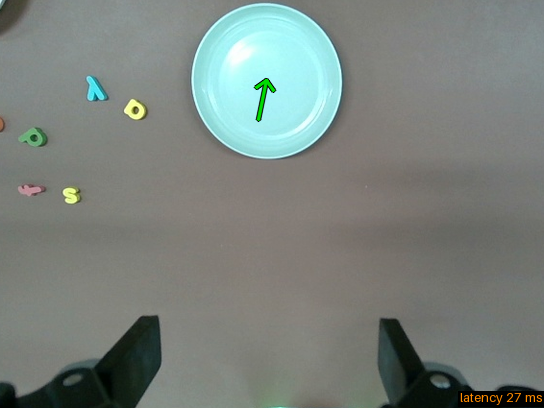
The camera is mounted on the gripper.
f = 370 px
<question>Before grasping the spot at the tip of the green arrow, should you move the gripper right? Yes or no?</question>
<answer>no</answer>
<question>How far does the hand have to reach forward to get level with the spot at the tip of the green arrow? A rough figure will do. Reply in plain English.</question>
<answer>The spot at the tip of the green arrow lies ahead of the gripper tips, along the gripper axis, by 37 centimetres.</answer>
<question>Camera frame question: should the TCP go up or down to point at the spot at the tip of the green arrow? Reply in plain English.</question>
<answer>In the wrist camera frame, the gripper points at the spot at the tip of the green arrow by going up.</answer>
